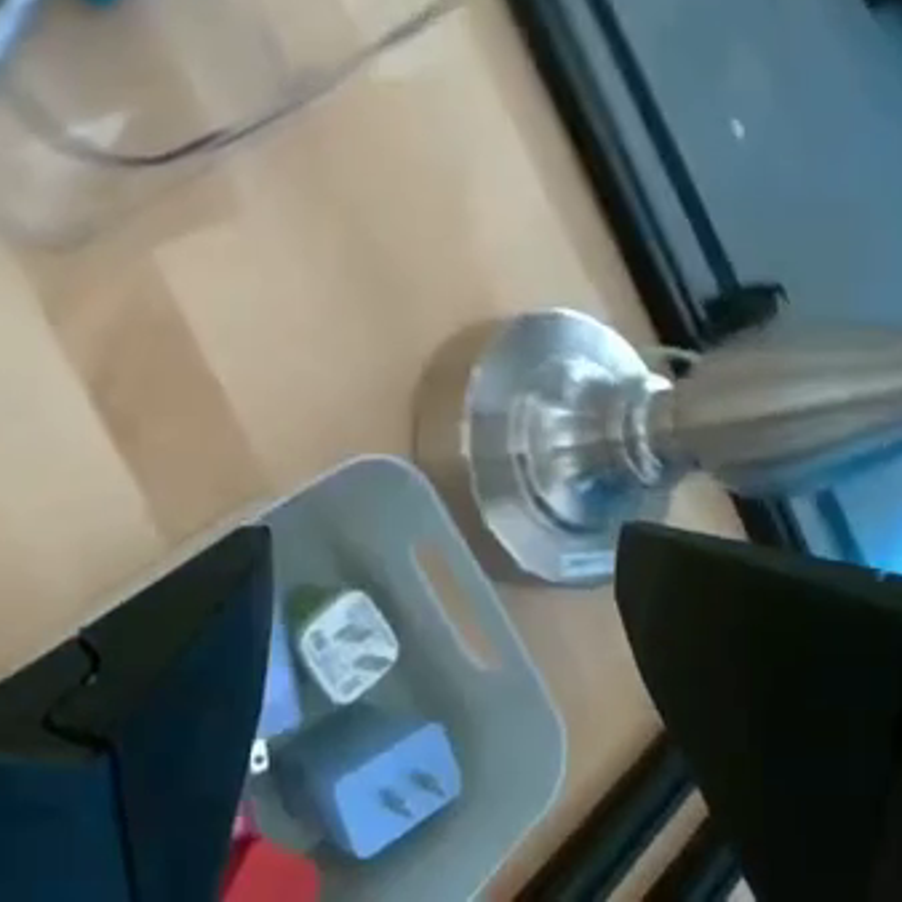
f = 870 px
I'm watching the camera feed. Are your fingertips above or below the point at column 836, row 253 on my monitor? below
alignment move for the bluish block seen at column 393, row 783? left by 0.5 cm, down by 15.8 cm
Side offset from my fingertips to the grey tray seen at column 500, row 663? right by 3.2 cm
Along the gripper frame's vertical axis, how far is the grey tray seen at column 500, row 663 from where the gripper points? down by 13.2 cm
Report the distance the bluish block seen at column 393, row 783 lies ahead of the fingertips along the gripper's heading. 12.9 cm
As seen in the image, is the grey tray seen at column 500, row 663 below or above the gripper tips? below
